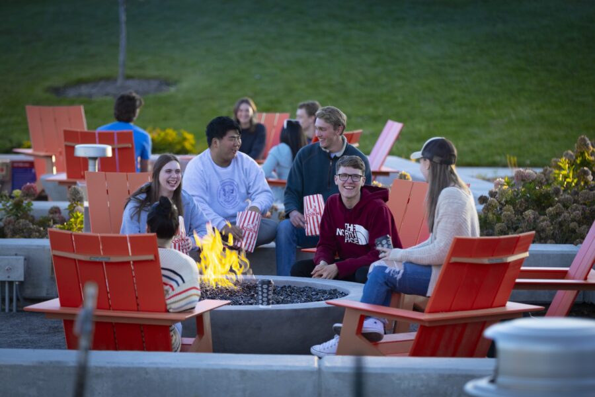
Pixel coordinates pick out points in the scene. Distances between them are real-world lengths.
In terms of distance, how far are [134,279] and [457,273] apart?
5.15 ft

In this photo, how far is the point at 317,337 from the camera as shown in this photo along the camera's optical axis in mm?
10297

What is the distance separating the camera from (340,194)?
38.8 feet

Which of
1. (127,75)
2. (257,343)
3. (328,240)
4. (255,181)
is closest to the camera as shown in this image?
(257,343)

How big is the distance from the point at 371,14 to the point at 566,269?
151ft

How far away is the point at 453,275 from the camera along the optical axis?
8336mm

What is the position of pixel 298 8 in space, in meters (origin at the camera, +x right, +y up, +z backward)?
(0.03, 6.40, -58.94)

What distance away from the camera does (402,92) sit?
44062 millimetres

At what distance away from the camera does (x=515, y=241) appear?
8.44m

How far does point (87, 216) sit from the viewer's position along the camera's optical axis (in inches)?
546

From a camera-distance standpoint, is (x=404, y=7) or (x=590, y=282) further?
(x=404, y=7)

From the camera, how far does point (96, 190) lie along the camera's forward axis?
1329cm

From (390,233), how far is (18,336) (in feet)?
8.45

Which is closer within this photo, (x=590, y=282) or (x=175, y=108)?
(x=590, y=282)

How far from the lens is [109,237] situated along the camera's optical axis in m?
8.33

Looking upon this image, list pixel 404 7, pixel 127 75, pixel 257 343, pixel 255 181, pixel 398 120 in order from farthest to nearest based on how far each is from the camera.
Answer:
pixel 404 7 → pixel 127 75 → pixel 398 120 → pixel 255 181 → pixel 257 343

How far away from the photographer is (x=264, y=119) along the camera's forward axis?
2583cm

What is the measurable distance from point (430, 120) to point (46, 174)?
60.1 ft

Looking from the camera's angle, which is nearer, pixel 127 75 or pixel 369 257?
pixel 369 257

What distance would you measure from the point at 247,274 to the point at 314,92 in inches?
1268

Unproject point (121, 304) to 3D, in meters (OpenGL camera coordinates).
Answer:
(-0.86, -0.52, -8.56)

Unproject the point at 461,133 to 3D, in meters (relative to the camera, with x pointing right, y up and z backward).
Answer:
(3.52, 1.39, -37.56)

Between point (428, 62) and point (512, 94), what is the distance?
553cm
